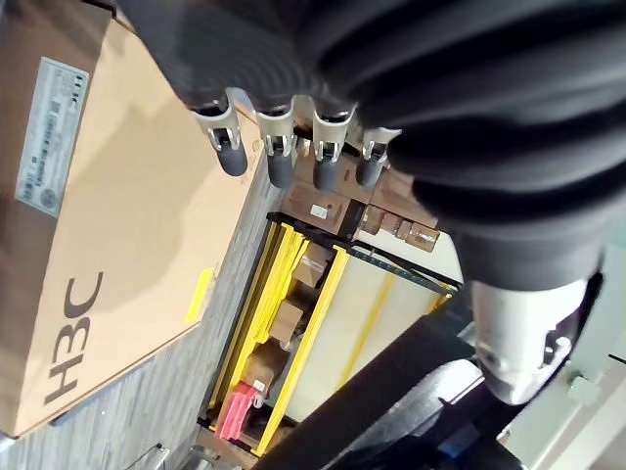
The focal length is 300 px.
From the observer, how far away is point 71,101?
0.813 feet

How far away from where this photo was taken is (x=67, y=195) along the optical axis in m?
0.26

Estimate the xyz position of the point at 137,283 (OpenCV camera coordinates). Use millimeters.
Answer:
(-221, 38, 372)

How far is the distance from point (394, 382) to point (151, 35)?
0.18m

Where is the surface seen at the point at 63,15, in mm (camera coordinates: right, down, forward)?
(-199, -184, 233)

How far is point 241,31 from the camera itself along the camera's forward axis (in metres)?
0.07

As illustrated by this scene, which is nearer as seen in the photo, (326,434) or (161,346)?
(326,434)

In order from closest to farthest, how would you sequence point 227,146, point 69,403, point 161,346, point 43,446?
point 227,146, point 69,403, point 161,346, point 43,446

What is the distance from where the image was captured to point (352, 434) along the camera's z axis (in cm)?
16.5

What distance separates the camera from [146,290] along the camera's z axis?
39.3cm

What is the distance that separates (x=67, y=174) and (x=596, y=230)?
13.41 inches

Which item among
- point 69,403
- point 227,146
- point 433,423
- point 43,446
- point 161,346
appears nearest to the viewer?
point 227,146

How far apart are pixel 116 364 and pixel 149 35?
1.460 ft

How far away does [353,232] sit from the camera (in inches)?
71.55

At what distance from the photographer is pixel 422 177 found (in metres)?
0.07

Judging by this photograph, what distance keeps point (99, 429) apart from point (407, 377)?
141.9 cm

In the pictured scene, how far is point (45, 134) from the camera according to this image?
0.835ft

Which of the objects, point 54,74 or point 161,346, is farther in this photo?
point 161,346

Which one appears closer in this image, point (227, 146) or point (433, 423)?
point (227, 146)

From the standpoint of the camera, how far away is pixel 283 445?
0.579ft

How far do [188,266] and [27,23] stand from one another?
30.5cm

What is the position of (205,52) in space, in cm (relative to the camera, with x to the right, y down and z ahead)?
(-2.8, -4.8, 7.4)

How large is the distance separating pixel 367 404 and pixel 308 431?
0.122 ft
